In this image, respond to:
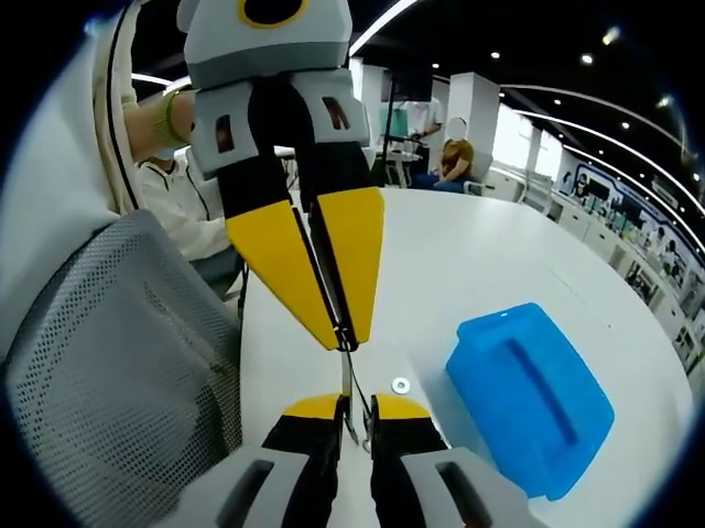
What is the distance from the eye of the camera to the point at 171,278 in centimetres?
15.4

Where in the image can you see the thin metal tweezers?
[349,387]

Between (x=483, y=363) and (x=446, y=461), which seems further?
(x=483, y=363)

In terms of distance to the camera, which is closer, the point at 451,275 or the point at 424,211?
the point at 451,275

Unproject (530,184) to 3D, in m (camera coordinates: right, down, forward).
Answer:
(2.116, -1.193, 2.030)

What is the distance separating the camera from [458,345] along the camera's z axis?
173mm

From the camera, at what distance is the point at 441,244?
39.8cm

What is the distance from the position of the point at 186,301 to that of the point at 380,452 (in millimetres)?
197

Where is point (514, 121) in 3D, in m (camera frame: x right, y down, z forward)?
(3.521, -3.565, 3.261)

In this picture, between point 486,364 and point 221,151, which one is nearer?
point 221,151

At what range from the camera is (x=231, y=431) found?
0.500 ft

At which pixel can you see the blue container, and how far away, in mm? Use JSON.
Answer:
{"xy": [534, 396], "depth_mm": 159}

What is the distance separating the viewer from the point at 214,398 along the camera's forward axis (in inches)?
6.25

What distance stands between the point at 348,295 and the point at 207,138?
0.079m

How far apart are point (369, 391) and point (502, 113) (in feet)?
18.552

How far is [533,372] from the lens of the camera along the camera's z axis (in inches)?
7.07

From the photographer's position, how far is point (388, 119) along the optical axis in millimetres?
1474

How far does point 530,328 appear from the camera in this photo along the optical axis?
0.640 ft

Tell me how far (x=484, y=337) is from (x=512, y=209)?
2.681 feet
